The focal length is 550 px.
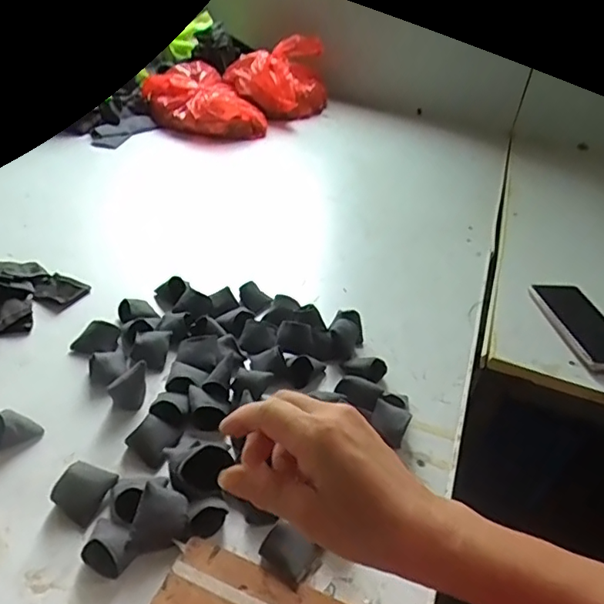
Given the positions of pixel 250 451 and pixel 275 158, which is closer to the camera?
pixel 250 451

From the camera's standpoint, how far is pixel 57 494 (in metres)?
0.420

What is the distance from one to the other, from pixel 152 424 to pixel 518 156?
0.884m

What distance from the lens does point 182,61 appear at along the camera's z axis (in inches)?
45.93

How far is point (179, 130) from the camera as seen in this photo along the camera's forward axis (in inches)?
41.96

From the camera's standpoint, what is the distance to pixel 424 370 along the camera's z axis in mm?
600

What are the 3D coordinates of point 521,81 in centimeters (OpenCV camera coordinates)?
(47.7, -47.9, 119.4)

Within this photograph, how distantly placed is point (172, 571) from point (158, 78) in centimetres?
98.9

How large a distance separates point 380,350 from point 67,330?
344 mm

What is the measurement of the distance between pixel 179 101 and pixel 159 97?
46mm

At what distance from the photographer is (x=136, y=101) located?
1.107 metres

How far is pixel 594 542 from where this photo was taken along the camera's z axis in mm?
762

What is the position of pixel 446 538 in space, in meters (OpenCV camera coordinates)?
(0.069, 0.114, 0.264)

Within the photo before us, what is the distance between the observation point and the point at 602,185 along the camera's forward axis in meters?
0.783

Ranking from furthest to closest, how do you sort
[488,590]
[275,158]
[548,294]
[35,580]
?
1. [275,158]
2. [548,294]
3. [35,580]
4. [488,590]

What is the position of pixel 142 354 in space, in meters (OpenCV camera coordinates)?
(-0.158, 0.052, 0.547)

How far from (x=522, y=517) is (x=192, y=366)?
21.83 inches

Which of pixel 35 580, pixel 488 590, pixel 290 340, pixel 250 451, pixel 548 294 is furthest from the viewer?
pixel 548 294

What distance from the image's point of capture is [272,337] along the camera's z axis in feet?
1.981

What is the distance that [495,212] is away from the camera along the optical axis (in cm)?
90.4

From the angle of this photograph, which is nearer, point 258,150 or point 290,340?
point 290,340

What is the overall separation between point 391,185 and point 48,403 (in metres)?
0.620

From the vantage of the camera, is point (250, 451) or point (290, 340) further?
point (290, 340)
